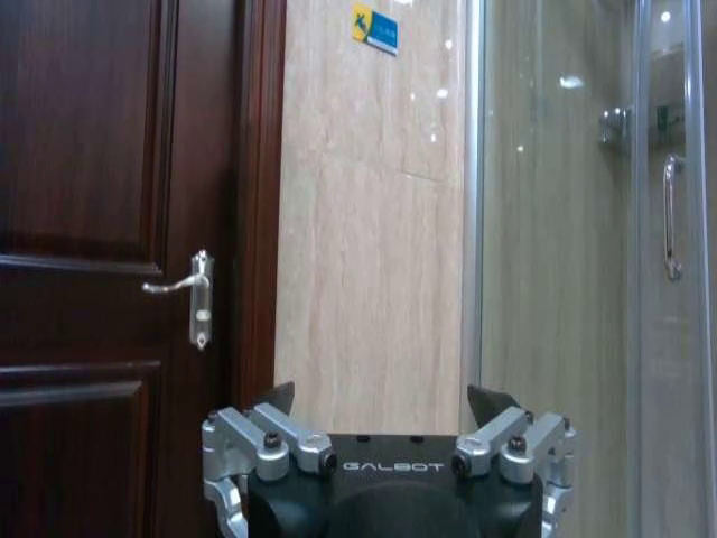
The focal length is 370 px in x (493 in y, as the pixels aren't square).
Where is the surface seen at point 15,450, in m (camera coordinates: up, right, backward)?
(-0.218, -0.573, -0.595)

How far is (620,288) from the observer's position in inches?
24.90

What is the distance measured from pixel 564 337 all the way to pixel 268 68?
69.3 centimetres

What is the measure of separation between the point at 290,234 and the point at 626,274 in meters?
0.607

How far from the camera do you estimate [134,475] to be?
2.166ft

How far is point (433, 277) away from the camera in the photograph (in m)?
0.869

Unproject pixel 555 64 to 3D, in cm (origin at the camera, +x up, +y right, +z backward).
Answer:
(33.2, 40.6, -76.7)

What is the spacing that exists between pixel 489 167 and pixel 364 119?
12.98 inches

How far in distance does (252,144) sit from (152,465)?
486mm

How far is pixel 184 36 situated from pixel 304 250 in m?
0.392

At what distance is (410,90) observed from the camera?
0.857 m

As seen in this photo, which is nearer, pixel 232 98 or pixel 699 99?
pixel 699 99

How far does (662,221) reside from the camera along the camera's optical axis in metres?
0.587

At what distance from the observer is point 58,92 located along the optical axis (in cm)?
62.9

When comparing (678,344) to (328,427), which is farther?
(328,427)

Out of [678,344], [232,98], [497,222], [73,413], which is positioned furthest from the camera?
[497,222]

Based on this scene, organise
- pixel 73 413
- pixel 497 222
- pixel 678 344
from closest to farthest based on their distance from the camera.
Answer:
1. pixel 678 344
2. pixel 73 413
3. pixel 497 222

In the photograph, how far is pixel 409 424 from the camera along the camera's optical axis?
829mm

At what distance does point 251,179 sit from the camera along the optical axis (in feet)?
2.187

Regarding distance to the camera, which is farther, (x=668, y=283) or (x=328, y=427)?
(x=328, y=427)

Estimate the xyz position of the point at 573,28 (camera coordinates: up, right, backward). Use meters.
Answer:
(0.374, 0.427, -0.736)

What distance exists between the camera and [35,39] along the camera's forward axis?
0.617m

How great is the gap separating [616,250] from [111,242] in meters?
0.909
